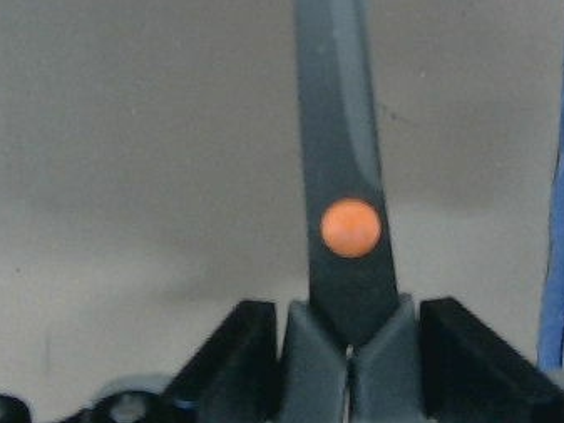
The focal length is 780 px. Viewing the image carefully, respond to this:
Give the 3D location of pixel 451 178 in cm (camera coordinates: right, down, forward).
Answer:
(4.9, -1.0, 22.7)

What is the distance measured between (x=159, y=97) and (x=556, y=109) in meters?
0.113

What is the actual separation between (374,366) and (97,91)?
124mm

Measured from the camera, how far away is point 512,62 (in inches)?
8.52

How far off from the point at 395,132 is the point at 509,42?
40 millimetres

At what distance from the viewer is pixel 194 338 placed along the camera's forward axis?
0.804ft

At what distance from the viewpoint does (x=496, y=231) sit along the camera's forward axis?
0.232 m

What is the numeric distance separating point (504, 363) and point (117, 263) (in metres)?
0.145

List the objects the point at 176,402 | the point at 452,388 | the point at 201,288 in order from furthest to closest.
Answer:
1. the point at 201,288
2. the point at 452,388
3. the point at 176,402

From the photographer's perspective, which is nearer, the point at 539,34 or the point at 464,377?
the point at 464,377

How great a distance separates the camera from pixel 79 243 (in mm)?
236

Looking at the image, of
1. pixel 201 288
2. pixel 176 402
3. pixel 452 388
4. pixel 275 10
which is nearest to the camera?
pixel 176 402

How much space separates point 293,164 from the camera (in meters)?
0.227

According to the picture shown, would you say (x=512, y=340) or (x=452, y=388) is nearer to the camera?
(x=452, y=388)

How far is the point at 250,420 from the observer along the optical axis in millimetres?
134

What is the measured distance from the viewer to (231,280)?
0.239 metres

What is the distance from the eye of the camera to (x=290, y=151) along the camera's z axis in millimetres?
226

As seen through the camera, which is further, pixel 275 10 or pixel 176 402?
pixel 275 10

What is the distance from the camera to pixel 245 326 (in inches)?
5.31

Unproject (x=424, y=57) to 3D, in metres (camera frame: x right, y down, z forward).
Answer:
(0.040, -0.043, 0.217)

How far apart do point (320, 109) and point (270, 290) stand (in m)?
0.109

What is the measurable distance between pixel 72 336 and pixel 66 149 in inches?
2.33

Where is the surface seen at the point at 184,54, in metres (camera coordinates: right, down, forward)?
(-0.027, -0.044, 0.218)
